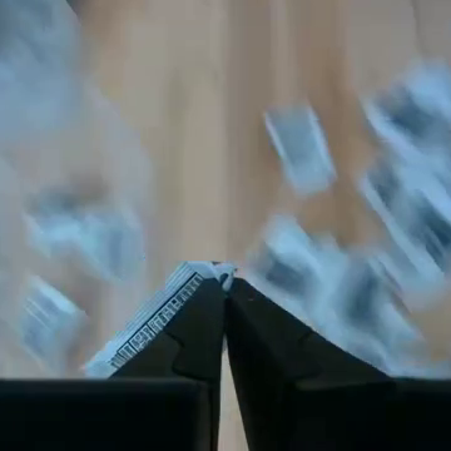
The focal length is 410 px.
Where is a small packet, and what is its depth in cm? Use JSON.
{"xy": [292, 123], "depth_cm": 26.2}
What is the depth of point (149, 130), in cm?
30.7
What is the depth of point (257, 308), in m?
0.086
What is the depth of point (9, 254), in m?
0.329
